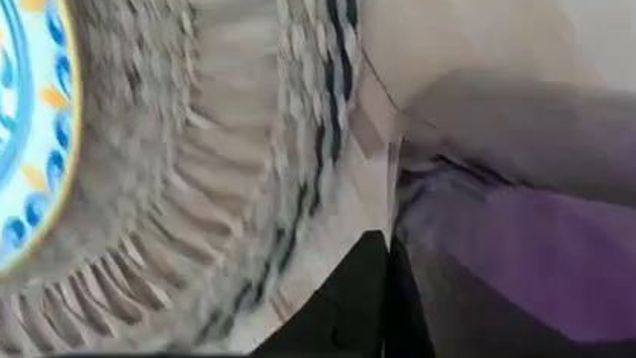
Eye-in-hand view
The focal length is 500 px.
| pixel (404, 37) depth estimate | 0.183 m |
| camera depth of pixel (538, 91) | 0.183 m |
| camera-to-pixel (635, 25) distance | 0.170 m |
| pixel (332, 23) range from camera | 0.183 m |
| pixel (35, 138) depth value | 0.200 m |
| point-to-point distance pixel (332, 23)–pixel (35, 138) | 0.126 m |
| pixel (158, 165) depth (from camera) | 0.212 m |
